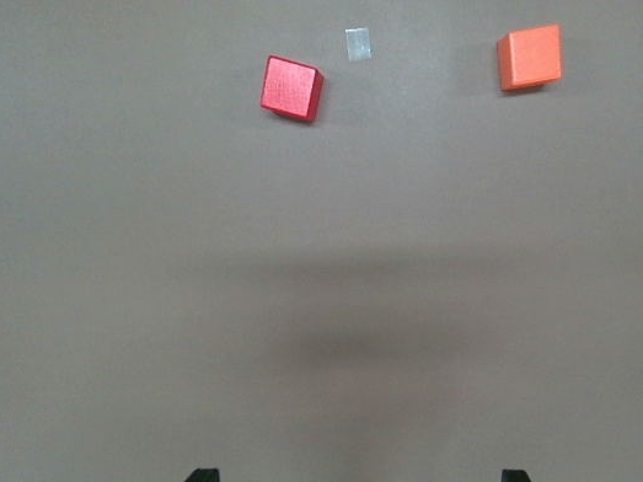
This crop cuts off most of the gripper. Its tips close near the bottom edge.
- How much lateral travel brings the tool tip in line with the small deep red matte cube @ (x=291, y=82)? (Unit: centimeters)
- 9.0 cm left
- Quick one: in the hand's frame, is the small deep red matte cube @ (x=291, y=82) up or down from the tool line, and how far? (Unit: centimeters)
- 25.0 cm up
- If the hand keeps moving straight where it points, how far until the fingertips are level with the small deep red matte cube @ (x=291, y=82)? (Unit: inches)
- 12.9 in
